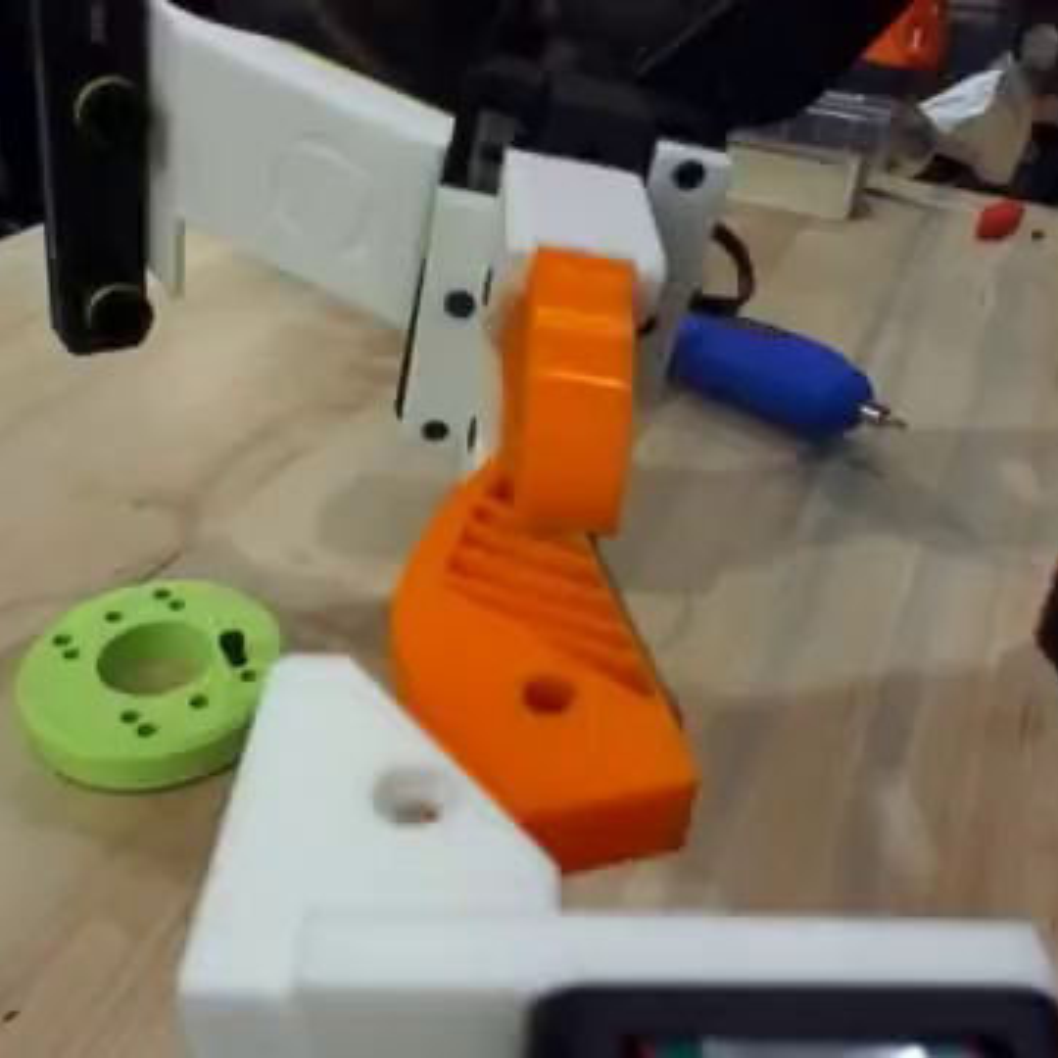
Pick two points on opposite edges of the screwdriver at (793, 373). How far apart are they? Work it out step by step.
Physical size ≈ 4.6 cm
Endpoints: (773, 422), (809, 338)
Size in the image = sqrt((809 - 773)^2 + (422 - 338)^2) = 91 px
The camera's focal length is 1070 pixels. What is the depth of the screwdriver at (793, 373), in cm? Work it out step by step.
Depth = focal length * physical size / size in the image = 1070 * 4.6 / 91 = 54.1 cm
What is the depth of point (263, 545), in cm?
45.8
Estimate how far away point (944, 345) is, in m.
0.67
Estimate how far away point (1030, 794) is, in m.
0.37
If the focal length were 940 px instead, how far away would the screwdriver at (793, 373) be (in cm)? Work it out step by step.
Depth = focal length * physical size / size in the image = 940 * 4.6 / 91 = 47.5 cm
